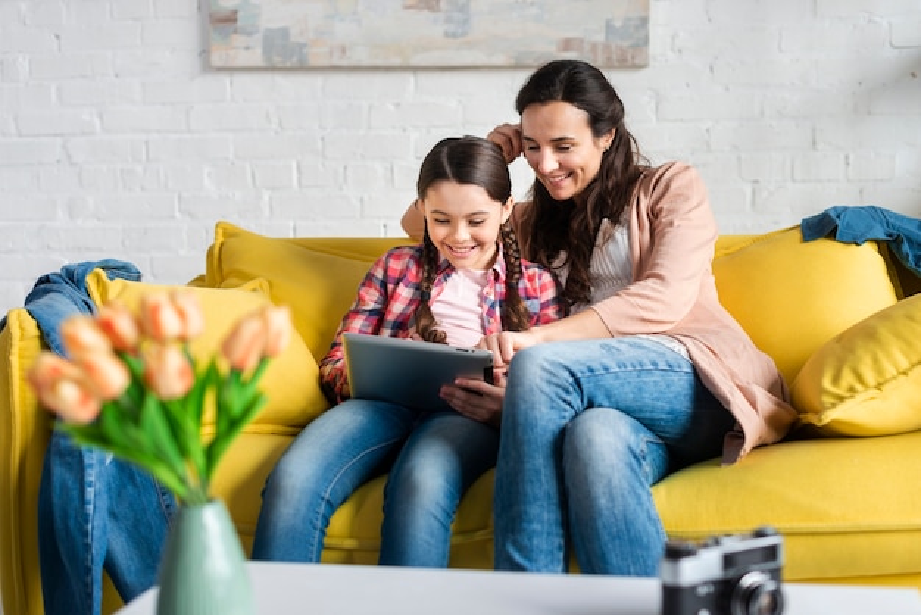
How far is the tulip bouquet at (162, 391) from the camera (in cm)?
85.5
